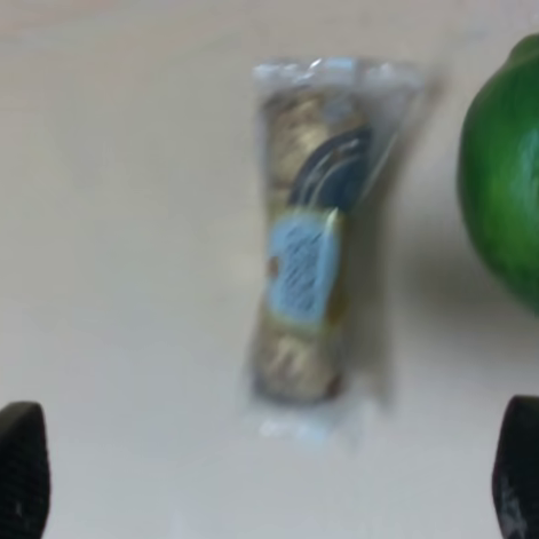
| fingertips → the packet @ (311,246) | 0.096 meters |
